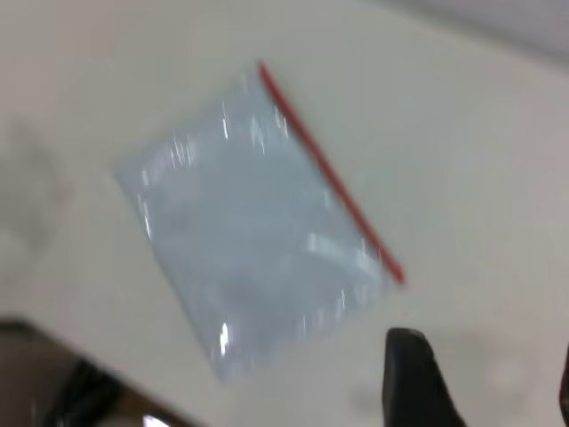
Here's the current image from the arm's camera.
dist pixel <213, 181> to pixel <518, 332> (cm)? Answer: Around 37.7 cm
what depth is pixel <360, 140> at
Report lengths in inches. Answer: Around 25.3 in
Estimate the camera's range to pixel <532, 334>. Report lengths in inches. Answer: Around 22.0 in
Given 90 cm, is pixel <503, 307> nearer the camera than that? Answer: Yes
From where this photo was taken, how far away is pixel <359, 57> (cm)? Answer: Around 67.3 cm
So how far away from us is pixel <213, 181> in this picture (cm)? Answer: Around 65.9 cm
